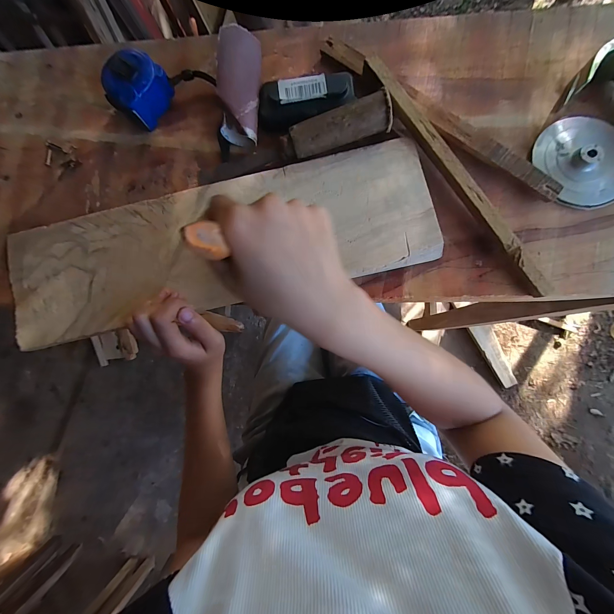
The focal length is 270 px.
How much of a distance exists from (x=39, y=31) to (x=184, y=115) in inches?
40.85

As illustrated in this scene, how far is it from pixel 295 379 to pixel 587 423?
120.0 centimetres

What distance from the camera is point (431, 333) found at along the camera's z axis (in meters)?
1.132

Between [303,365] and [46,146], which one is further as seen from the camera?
[303,365]

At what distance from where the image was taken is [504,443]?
23.1cm

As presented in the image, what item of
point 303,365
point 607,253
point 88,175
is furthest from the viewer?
point 303,365

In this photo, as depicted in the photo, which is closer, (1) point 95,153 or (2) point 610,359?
(1) point 95,153

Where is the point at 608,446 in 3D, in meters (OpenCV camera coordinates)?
(1.071, 0.495, 0.967)

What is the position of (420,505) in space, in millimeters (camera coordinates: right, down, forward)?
(78, 136, 186)

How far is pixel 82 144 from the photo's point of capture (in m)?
0.321

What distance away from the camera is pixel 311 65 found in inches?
12.45

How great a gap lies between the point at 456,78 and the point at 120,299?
434 mm

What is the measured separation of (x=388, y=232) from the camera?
0.894ft

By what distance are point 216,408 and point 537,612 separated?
0.299 m

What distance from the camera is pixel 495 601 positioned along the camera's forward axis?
138mm

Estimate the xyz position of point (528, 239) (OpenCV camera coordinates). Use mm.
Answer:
(225, -68, 276)

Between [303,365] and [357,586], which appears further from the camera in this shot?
[303,365]

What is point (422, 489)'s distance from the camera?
194 millimetres

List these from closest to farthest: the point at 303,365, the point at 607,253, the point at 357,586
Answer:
the point at 357,586
the point at 607,253
the point at 303,365

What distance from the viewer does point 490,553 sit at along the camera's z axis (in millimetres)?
154

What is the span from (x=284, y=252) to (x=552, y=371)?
4.391 ft

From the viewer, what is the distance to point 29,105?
1.105 ft

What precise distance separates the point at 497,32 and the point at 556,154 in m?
0.162
